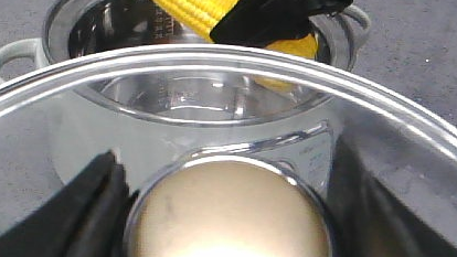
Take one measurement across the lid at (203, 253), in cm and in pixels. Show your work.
Actual span ~ 3.6 cm
Opposite edges: (126, 253), (331, 253)
Apparent span = 331 - 126 = 205 px
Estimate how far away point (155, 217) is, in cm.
10.2
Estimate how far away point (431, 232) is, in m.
0.087
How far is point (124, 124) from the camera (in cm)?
33.3
